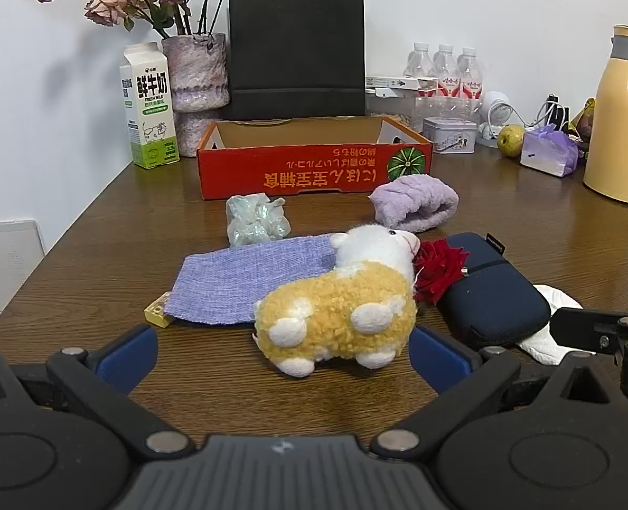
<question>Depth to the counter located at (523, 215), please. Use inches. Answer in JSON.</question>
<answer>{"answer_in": 19.2}</answer>
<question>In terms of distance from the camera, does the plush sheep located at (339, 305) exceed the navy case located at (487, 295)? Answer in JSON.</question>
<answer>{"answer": false}</answer>
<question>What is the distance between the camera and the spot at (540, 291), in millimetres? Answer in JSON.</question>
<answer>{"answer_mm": 301}</answer>
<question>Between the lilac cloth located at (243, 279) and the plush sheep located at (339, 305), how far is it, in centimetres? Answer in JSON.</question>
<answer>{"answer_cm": 12.6}</answer>
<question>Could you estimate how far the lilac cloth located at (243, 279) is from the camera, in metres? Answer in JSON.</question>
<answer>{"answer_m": 0.330}</answer>
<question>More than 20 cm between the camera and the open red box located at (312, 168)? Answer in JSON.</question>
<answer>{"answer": true}</answer>
